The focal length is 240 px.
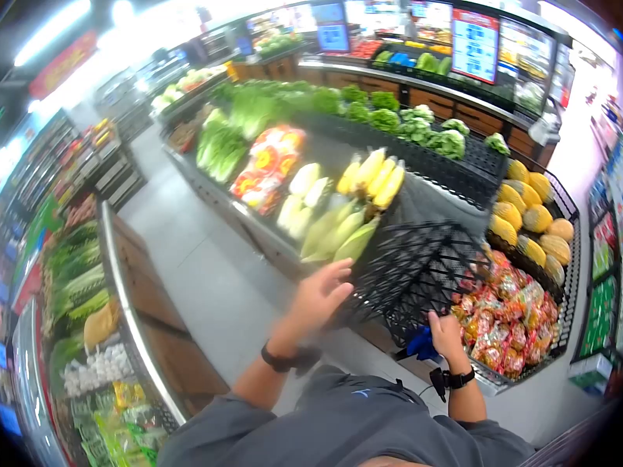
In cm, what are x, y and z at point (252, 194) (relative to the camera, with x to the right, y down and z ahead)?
(-28.7, -18.5, 111.5)

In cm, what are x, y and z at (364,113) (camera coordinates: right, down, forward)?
(29.6, -66.0, 118.0)

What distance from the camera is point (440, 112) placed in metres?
2.10

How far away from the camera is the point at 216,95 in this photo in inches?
74.71

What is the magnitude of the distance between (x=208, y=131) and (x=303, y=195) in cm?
87.4

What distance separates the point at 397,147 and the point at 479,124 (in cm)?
167.0

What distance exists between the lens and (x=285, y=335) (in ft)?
1.18

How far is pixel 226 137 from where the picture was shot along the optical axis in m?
1.25

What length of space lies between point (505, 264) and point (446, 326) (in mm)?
609

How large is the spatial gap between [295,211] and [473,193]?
0.77 metres

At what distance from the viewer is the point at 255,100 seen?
48.84 inches

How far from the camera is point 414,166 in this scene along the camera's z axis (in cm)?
93.5

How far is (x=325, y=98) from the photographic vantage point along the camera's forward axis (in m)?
1.28

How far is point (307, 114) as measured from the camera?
127.6 cm

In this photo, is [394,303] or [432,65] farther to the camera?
[432,65]

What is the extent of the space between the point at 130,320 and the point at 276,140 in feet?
4.46

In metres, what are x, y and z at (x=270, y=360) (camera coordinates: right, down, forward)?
(-0.070, 0.224, 0.372)

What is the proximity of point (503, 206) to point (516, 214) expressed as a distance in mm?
89

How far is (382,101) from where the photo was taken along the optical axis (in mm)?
1309
